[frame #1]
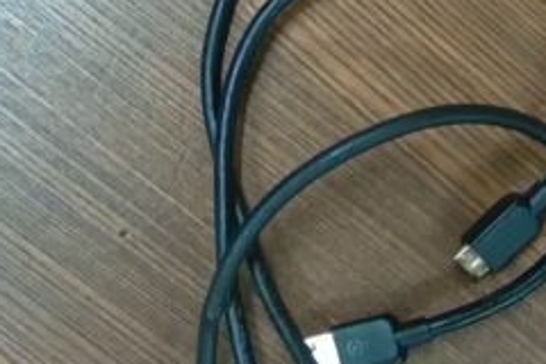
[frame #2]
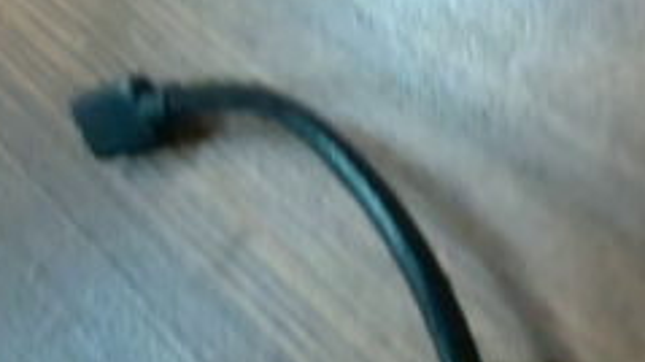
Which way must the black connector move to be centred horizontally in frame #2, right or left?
right

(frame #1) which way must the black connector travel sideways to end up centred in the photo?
left

